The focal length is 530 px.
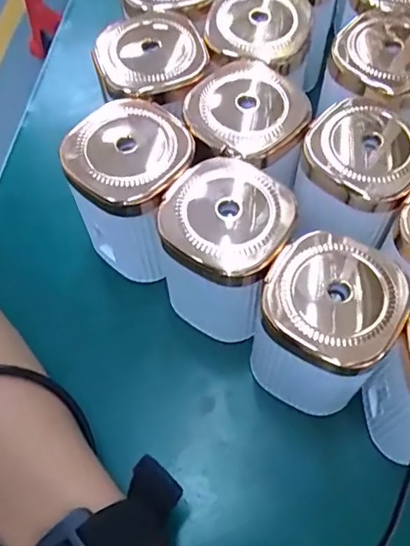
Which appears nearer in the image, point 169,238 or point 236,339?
point 169,238

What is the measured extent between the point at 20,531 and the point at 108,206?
13.5 cm

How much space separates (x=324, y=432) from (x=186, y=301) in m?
0.10

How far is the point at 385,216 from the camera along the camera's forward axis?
0.769ft

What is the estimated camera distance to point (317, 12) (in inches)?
12.06

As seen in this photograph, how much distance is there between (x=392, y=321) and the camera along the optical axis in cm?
19.6

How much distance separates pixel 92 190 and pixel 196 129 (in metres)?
0.06

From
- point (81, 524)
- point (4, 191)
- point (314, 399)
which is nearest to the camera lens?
point (81, 524)

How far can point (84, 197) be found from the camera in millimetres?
241

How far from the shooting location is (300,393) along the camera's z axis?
253 millimetres

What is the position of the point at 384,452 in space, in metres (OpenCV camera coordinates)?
(0.084, 0.084, 0.240)

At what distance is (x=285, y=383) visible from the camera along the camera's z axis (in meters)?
0.26

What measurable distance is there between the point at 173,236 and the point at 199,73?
9.5cm

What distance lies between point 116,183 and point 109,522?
0.444ft

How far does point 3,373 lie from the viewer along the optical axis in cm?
21.1

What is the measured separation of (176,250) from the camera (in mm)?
225

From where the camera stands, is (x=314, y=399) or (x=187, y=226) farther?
(x=314, y=399)

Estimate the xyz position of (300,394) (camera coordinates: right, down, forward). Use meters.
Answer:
(0.047, 0.060, 0.253)

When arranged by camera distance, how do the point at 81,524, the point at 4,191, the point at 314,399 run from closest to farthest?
1. the point at 81,524
2. the point at 314,399
3. the point at 4,191

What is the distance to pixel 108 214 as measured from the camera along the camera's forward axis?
9.53 inches

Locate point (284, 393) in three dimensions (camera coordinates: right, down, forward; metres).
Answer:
(0.039, 0.060, 0.257)

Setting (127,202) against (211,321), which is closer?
(127,202)

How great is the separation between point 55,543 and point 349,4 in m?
0.31
